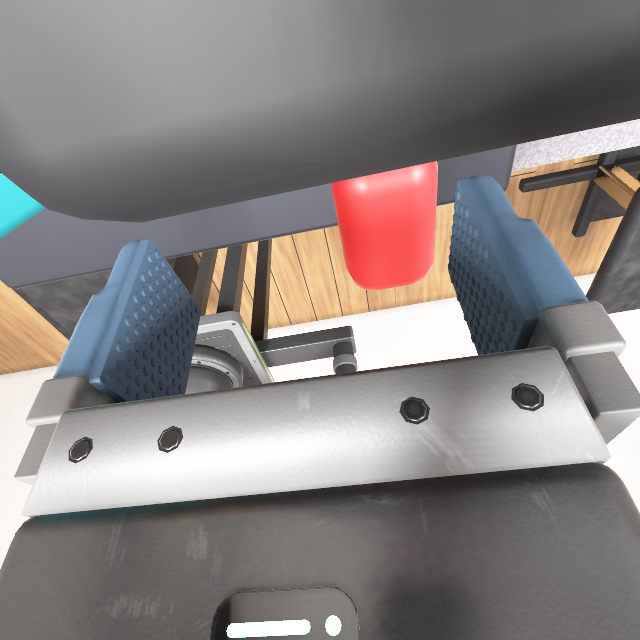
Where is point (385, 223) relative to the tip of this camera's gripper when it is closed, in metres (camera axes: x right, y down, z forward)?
(0.040, -0.032, 0.082)

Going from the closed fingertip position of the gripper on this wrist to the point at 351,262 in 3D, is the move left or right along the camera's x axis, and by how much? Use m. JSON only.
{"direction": "right", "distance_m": 0.024}

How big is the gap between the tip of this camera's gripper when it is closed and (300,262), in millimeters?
1479

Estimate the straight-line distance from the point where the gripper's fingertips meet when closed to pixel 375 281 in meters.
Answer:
0.122

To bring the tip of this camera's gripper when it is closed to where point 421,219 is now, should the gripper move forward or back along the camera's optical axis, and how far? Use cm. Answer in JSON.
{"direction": "forward", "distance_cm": 8.3}

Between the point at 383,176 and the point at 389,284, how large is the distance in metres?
0.075

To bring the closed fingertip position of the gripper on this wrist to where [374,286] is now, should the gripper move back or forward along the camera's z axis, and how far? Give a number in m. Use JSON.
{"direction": "forward", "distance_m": 0.121}

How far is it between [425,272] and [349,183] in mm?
82

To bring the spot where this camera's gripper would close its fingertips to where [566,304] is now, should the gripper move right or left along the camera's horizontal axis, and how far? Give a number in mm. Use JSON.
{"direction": "right", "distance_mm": 53}

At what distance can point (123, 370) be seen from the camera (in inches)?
3.85

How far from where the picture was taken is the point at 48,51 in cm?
2.4

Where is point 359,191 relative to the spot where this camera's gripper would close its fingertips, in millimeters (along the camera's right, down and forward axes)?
(24, -45, 69)

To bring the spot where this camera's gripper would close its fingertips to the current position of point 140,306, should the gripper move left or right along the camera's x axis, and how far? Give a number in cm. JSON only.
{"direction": "left", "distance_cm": 4.8}

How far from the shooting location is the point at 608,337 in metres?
0.069

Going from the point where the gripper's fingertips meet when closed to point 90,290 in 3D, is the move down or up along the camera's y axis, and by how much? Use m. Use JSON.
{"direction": "up", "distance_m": 0.072}

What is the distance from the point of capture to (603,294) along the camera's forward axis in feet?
3.542

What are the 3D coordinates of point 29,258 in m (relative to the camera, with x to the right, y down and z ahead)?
(-0.359, -0.076, 0.466)

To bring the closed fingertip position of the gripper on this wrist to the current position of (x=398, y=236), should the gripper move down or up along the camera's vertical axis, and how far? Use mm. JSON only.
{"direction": "up", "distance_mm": 26}

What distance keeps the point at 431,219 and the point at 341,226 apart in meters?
0.052

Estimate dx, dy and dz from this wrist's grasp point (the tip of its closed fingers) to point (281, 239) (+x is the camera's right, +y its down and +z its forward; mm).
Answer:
(-149, -297, 1369)
